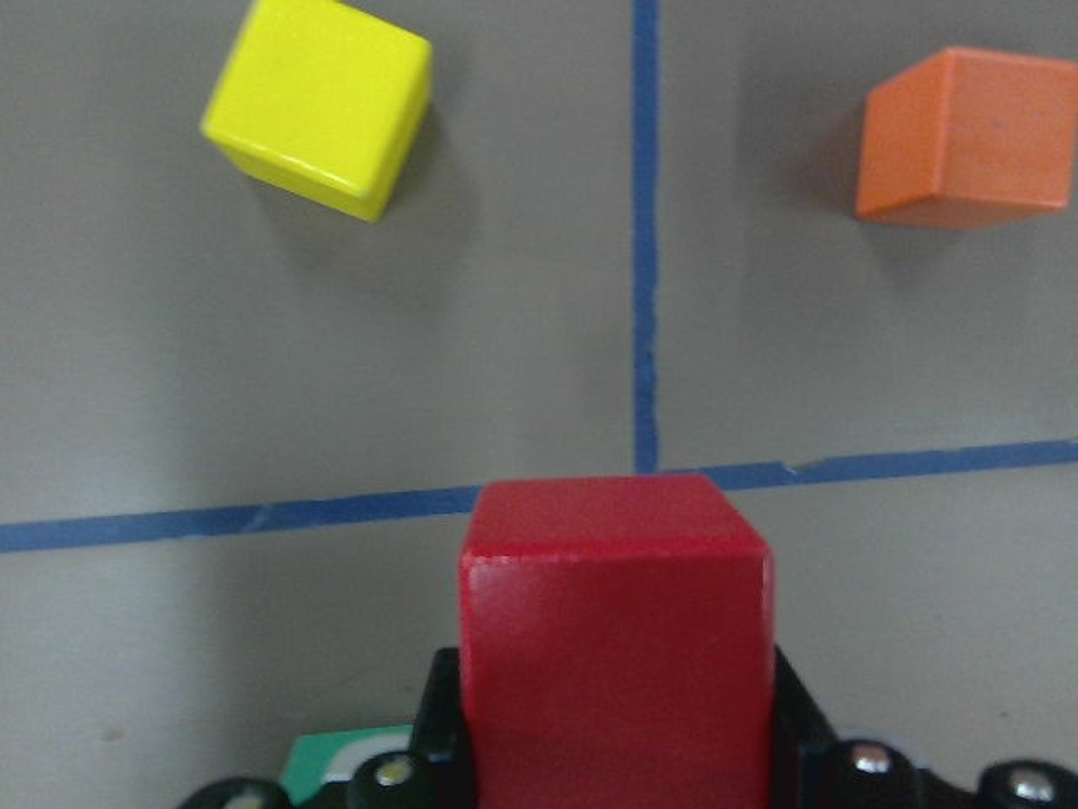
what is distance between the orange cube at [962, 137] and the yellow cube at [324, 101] approximately 20 centimetres
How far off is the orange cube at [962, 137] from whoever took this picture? approximately 25 centimetres
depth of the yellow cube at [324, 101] approximately 22 centimetres
